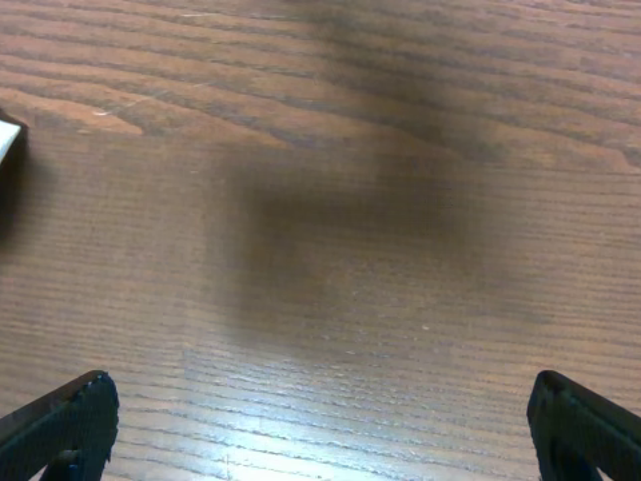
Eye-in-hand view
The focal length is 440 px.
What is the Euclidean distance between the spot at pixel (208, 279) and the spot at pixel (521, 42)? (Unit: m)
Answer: around 0.200 meters
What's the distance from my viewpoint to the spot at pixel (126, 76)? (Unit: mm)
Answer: around 225 millimeters
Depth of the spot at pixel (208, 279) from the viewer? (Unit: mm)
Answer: around 207 millimeters
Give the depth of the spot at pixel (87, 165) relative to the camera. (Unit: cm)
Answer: around 21.8 centimeters
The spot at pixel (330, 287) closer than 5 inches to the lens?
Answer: no
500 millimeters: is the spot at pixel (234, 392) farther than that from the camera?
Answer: no
